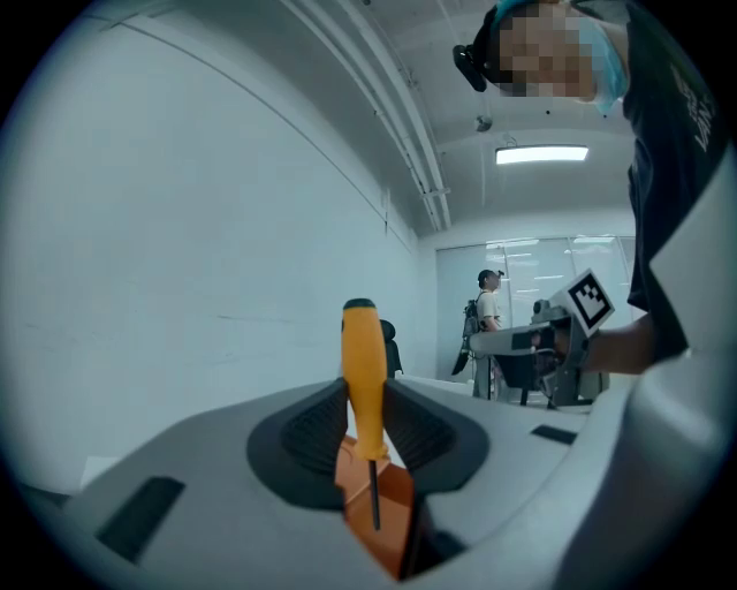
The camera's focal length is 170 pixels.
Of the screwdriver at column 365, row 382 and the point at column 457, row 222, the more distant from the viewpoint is the point at column 457, row 222.
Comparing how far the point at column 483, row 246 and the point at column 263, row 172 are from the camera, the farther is the point at column 483, row 246.
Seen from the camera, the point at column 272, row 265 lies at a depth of 0.68m.
